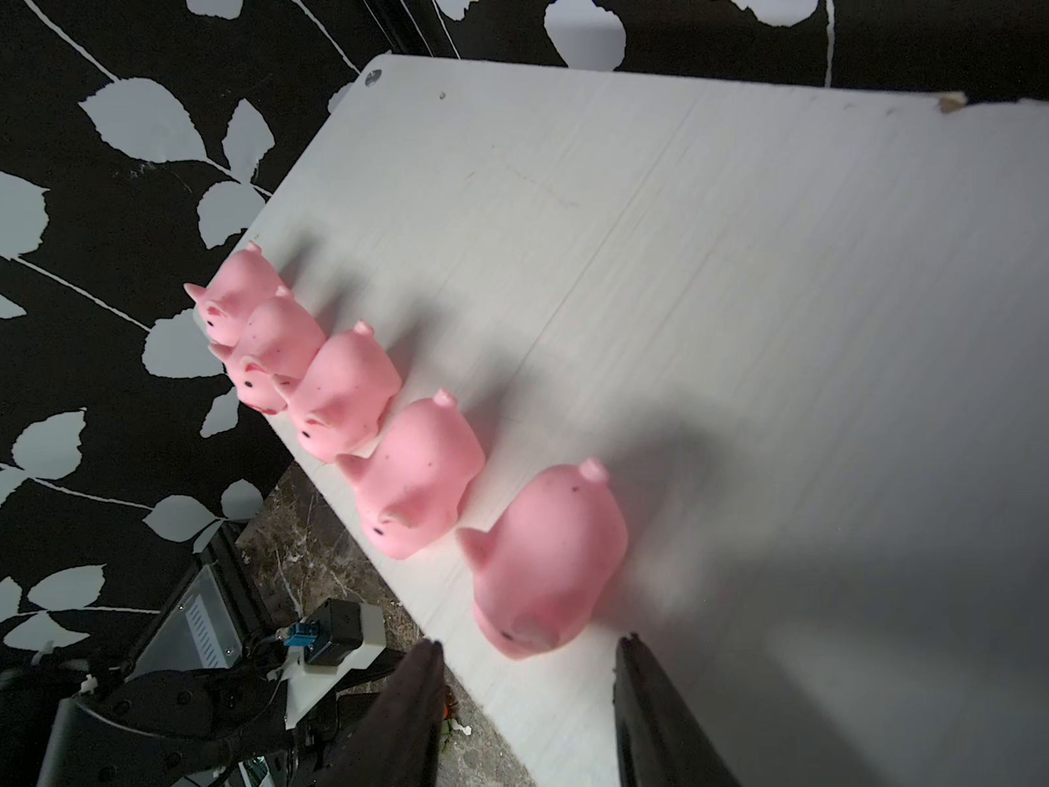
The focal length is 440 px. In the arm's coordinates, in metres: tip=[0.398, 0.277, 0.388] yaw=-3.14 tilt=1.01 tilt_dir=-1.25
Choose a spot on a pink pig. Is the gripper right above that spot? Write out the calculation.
Pink pig: at (547, 559)
Spot straight below the gripper: (528, 655)
Error right in the image ≈ 0.007 m
Error up in the image ≈ 0.018 m
Image right, in the arm's axes = (cos(yaw), sin(yaw)) = (cos(-3.14), sin(-3.14)) = (-1.000, -0.002)
Image up, in the arm's axes = (-sin(yaw), cos(yaw)) = (0.002, -1.000)
Move = error right × image right + error up × image up = 0.007 × (-1.000, -0.002) + 0.018 × (0.002, -1.000) = (-0.007, -0.018) m
Target = tip + move = (0.398, 0.277) + (-0.007, -0.018) = (0.391, 0.259) m
Length of the move = √((-0.007)² + (-0.018)²) = 0.019 m
Lined up (within 0.02 m)? 0.019 < 0.02, so yes
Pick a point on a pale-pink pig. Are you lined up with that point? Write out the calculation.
Pale-pink pig: at (246, 282)
Spot straight below the gripper: (528, 655)
Error right in the image ≈ -0.149 m
Error up in the image ≈ 0.146 m
Image right, in the arm's axes = (cos(yaw), sin(yaw)) = (cos(-3.14), sin(-3.14)) = (-1.000, -0.002)
Image up, in the arm's axes = (-sin(yaw), cos(yaw)) = (0.002, -1.000)
Move = error right × image right + error up × image up = -0.149 × (-1.000, -0.002) + 0.146 × (0.002, -1.000) = (0.149, -0.146) m
Target = tip + move = (0.398, 0.277) + (0.149, -0.146) = (0.547, 0.131) m
Length of the move = √(0.149² + (-0.146)²) = 0.209 m
Lined up (within 0.02 m)? 0.209 ≥ 0.02, so no
